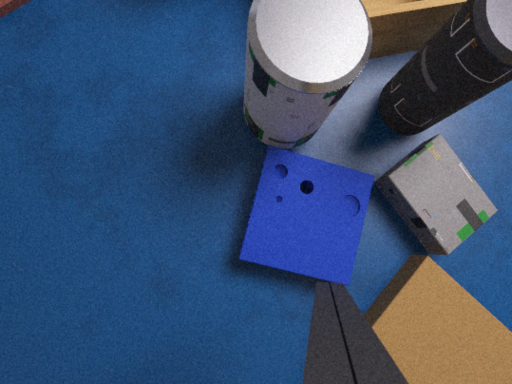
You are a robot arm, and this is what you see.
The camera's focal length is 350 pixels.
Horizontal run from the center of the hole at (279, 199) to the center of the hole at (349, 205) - 6 centimeters
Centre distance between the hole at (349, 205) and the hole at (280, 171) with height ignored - 6 centimeters
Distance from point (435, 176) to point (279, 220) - 13 centimeters
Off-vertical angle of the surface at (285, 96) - 0 degrees
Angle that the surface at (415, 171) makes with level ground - 0 degrees
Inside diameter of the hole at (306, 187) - 1 centimeter
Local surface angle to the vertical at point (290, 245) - 90 degrees
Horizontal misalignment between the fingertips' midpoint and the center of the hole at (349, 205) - 7 centimeters
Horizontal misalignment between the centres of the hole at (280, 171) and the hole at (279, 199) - 2 centimeters
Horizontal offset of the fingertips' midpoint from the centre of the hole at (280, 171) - 8 centimeters
